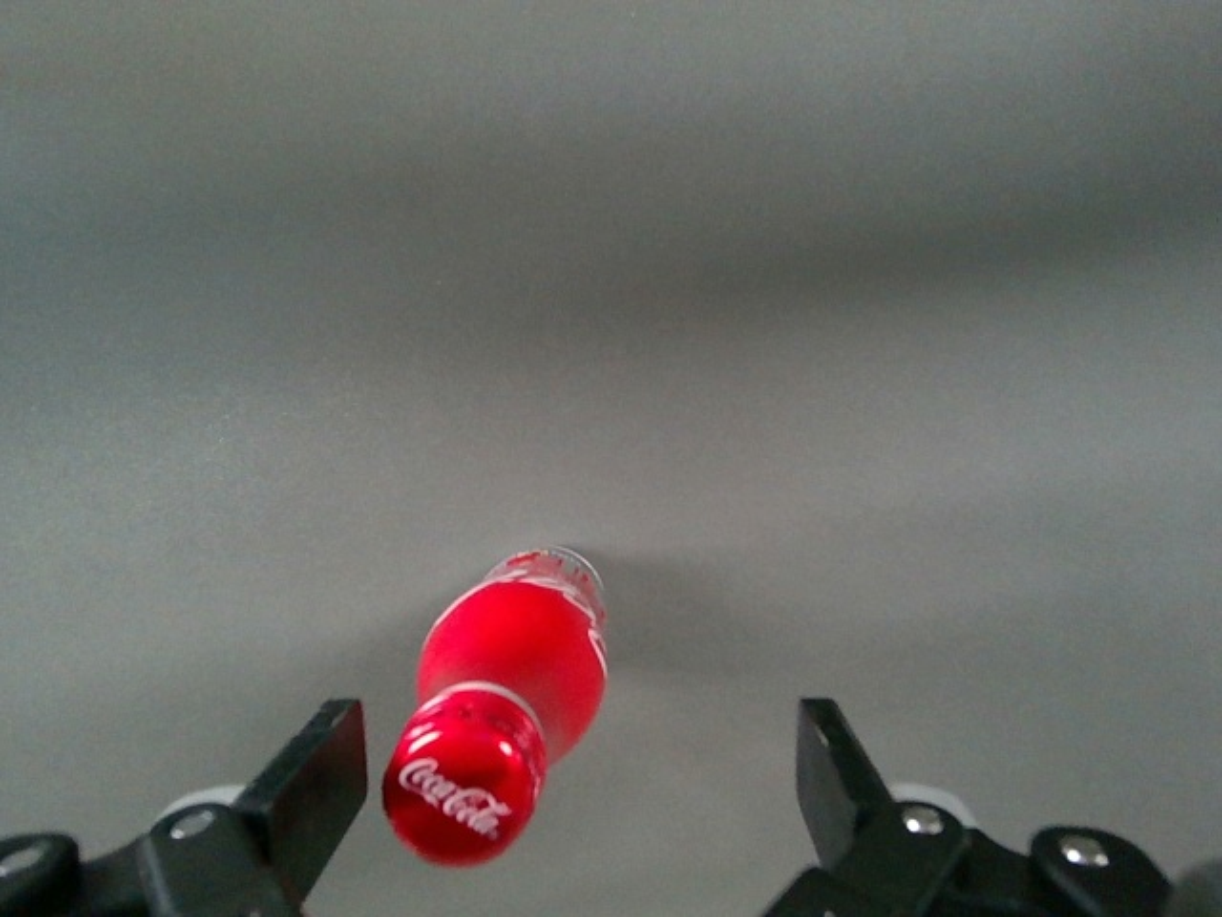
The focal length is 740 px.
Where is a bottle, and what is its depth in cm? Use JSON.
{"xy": [501, 698], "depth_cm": 14.3}
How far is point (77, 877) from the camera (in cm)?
9.7
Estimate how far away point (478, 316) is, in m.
0.303
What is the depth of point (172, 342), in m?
0.298
